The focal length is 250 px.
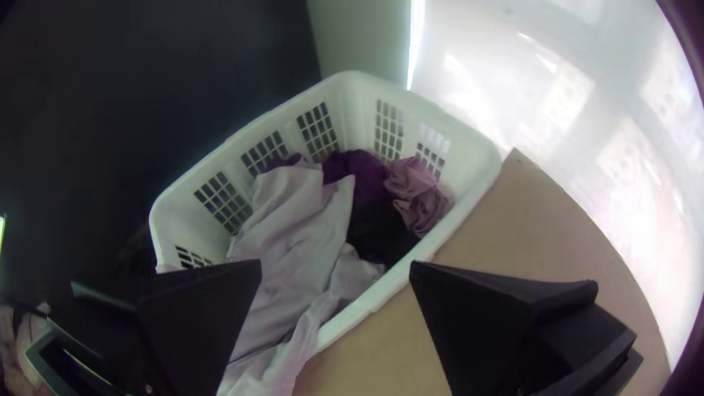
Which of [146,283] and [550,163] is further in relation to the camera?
[550,163]

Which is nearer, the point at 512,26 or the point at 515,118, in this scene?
the point at 512,26

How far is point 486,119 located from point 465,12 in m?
0.299

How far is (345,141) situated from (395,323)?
19.04 inches

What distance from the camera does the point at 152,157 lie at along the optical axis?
0.798 m

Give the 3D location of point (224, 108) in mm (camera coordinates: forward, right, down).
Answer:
(928, -457, -393)

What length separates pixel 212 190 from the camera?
0.493 meters

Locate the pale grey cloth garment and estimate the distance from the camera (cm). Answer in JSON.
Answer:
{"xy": [294, 213], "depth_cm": 47.9}

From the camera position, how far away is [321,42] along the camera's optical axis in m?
0.961

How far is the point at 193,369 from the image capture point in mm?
53

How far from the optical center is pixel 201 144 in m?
0.949

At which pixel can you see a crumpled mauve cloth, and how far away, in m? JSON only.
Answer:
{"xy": [415, 191], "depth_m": 0.482}

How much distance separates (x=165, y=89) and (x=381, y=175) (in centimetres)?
80.9

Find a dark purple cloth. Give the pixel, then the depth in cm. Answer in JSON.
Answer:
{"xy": [363, 173], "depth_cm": 55.6}

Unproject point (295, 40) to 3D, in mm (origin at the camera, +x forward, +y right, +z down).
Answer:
(937, -171, -710)

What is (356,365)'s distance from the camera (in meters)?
0.247

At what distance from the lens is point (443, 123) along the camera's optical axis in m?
0.418

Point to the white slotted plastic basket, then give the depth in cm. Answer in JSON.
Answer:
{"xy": [470, 140], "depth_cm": 38.2}

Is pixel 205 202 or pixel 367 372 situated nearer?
pixel 367 372

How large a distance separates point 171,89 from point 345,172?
2.360 feet

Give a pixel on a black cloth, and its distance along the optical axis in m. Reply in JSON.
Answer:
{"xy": [378, 231], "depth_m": 0.471}

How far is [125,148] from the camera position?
68.5cm
